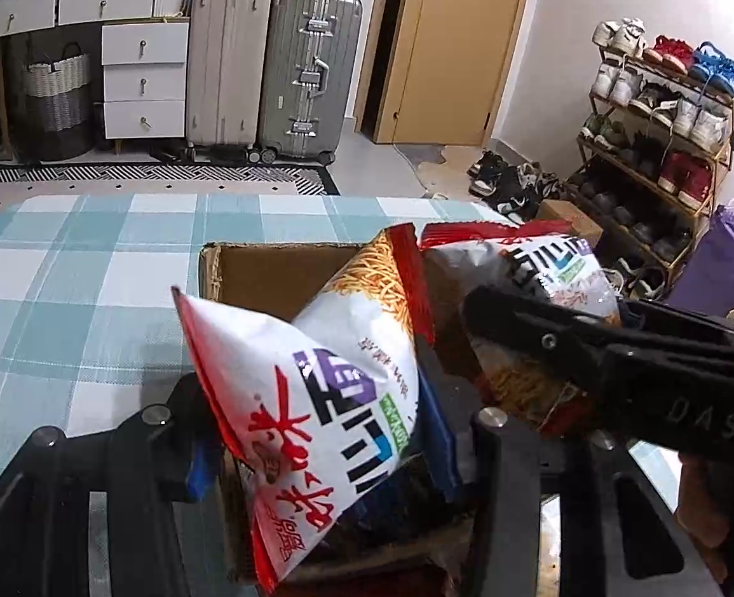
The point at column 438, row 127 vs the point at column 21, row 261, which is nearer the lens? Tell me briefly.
The point at column 21, row 261, I think.
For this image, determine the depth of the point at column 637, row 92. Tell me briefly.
About 134 centimeters.
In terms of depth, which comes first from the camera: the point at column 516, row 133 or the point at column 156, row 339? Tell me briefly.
The point at column 156, row 339, it seems.
